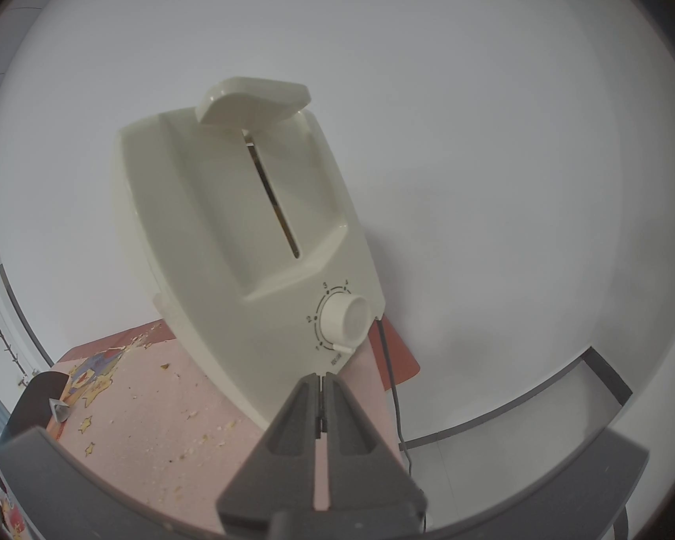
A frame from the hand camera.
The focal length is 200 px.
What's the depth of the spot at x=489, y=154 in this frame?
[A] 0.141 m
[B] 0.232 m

[B] 0.232 m

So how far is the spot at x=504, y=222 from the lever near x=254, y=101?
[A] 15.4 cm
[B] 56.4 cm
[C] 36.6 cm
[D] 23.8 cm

[C] 36.6 cm

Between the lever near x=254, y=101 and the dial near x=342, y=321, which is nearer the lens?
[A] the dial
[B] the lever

[B] the lever

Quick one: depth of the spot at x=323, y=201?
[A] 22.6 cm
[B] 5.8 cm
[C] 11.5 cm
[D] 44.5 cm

[C] 11.5 cm

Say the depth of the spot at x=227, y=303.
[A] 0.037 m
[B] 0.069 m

[B] 0.069 m

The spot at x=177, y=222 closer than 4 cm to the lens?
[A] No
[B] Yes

[A] No

